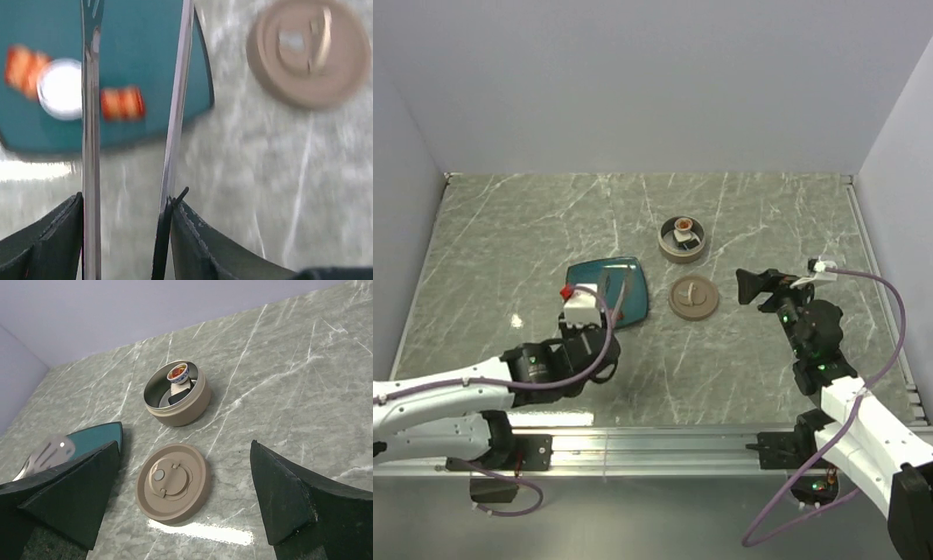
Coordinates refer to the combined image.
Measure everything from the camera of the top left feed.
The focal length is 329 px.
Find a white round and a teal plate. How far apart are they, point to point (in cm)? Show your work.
White round: pixel (62, 88), depth ≈ 24.1 cm
Teal plate: pixel (141, 38), depth ≈ 27.8 cm
Gap in the image plane ≈ 7.8 cm
Depth gap = 27.8 − 24.1 = 3.7 cm
Straight-line distance = √(gap in the image plane² + depth gap²) = √(7.8² + 3.7²) = 8.6 cm
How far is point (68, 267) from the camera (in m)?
0.118
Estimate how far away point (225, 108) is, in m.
0.294
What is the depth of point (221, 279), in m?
0.061
